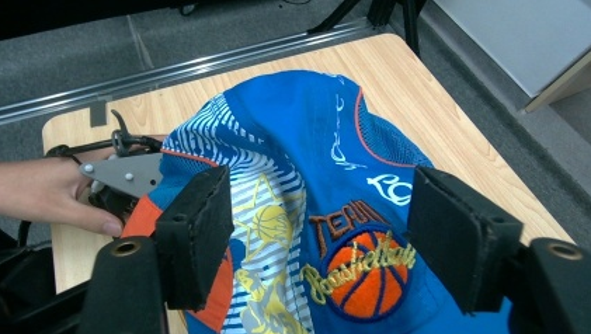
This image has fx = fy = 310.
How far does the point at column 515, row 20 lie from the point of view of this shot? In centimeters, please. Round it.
Roughly 123 cm from the viewpoint.

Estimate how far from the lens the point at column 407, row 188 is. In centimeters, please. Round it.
13 cm or so.

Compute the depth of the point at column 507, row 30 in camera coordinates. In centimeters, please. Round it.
It's roughly 127 cm from the lens.

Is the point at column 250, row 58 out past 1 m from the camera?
Yes

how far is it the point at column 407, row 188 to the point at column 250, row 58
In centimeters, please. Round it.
It comes to 133 cm.

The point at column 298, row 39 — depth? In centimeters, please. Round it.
Close to 140 cm.

